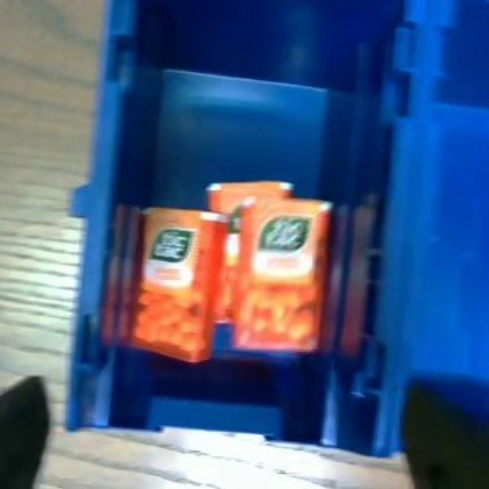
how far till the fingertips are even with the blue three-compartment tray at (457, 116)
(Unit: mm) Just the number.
165
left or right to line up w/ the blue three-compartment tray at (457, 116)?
right
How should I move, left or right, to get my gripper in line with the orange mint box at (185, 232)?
left
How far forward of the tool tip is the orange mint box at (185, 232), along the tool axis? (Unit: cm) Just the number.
9.3
